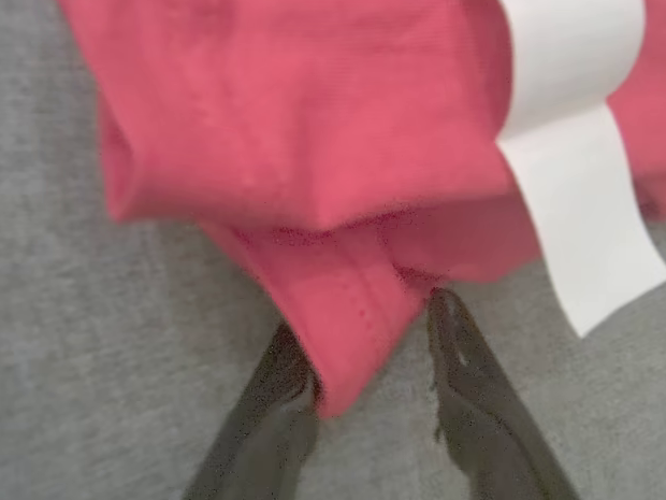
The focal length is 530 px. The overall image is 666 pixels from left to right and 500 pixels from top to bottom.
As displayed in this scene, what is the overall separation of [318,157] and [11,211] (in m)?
0.042

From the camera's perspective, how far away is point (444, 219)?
0.087 m

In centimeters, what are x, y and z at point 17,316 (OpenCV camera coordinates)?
(-4.2, 0.9, 7.3)

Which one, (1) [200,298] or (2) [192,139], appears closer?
(2) [192,139]

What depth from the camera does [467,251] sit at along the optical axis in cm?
9.2

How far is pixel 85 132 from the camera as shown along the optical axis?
0.078 m

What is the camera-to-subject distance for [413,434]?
100mm

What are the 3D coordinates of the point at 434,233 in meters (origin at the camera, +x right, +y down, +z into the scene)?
(0.017, -0.003, 0.089)

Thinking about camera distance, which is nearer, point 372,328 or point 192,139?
point 192,139

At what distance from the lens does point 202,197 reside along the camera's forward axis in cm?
6.2

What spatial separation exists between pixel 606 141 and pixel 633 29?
1.7 cm

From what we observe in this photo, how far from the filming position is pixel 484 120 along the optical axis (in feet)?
0.257

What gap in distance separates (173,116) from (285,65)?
0.017m

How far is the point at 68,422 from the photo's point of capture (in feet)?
0.244

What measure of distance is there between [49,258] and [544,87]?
0.243 feet

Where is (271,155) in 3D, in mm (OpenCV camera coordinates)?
(-7, -12, 65)

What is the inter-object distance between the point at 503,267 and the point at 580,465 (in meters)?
0.062

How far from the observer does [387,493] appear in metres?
0.097

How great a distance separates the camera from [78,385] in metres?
0.075

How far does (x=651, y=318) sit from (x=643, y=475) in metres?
0.043
